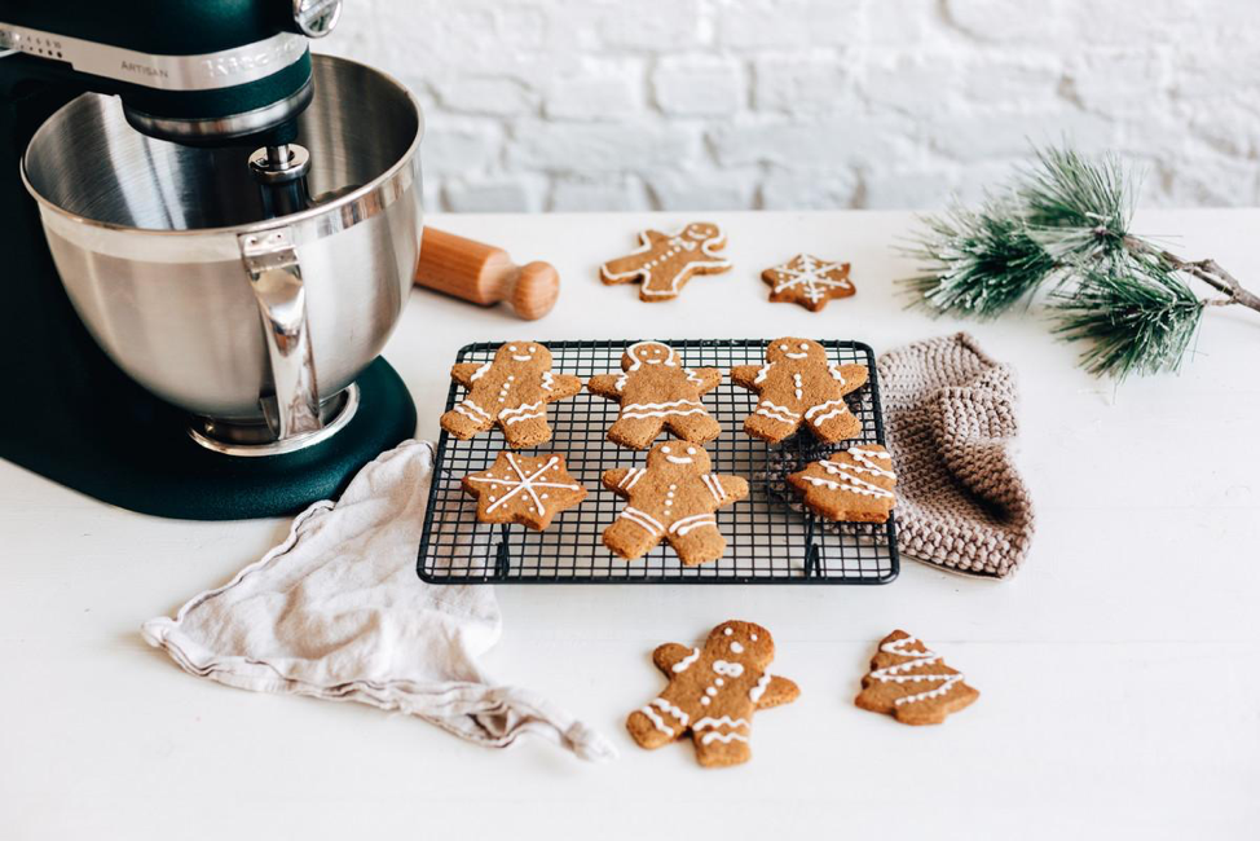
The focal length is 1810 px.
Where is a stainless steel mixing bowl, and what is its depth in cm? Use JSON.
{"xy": [236, 262], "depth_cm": 105.6}
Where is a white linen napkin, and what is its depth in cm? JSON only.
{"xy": [364, 620], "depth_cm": 107.9}
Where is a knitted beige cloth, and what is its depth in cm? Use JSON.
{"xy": [956, 457], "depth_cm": 118.3}
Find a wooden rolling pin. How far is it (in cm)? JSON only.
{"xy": [485, 274], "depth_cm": 135.3}
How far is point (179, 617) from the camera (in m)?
1.098
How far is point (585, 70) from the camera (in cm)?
166.0
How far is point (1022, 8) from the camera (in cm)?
160.9
